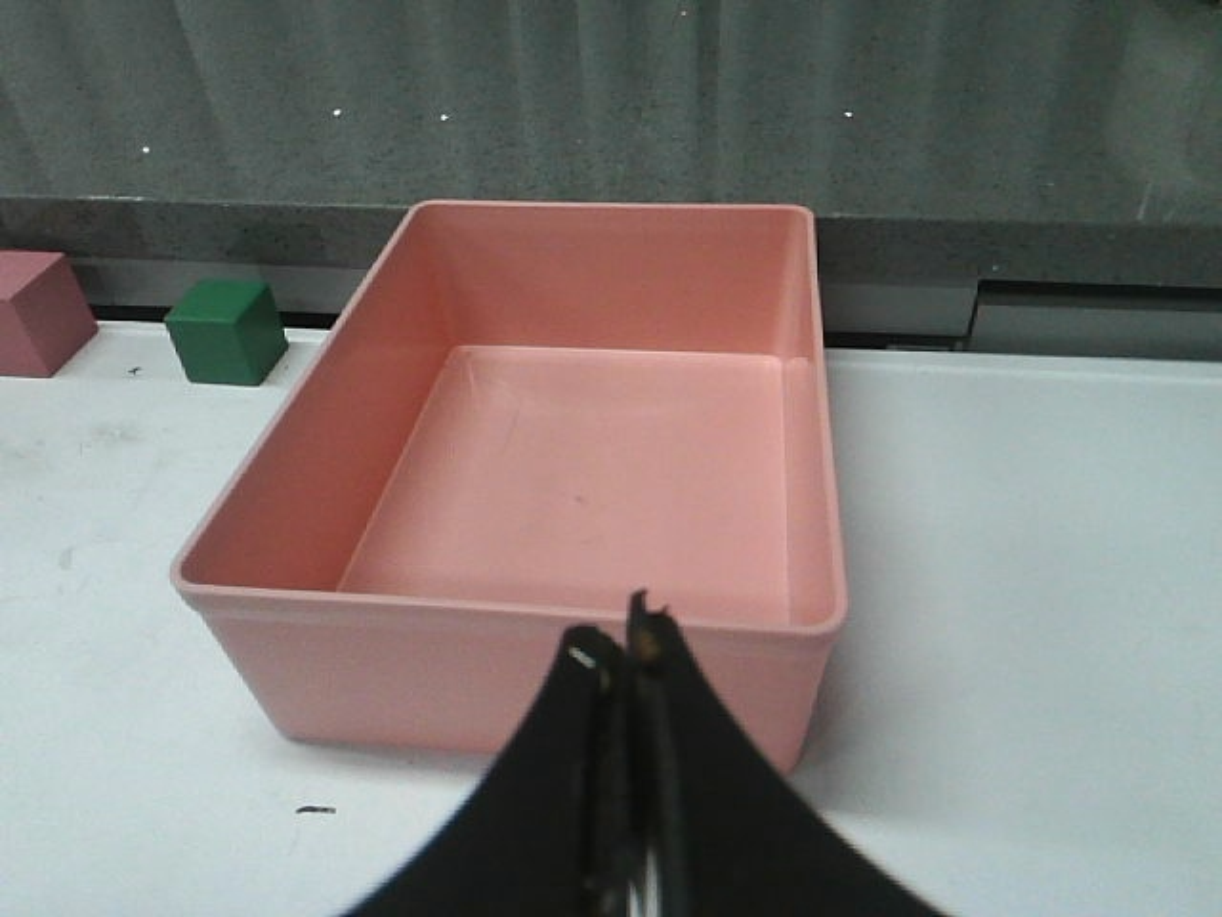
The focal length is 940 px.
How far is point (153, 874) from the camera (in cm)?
36.0
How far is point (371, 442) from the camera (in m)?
0.500
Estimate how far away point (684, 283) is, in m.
0.580
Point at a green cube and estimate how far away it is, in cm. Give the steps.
Position in the image: (226, 329)
Edges: (209, 281), (244, 384)
Size in pixels = √((244 − 209)² + (384 − 281)²) = 109 px
Physical size ≈ 7.1 cm
Distance from the camera = focal length × physical size / size in pixels = 940 × 7.1 / 109 = 61.2 cm
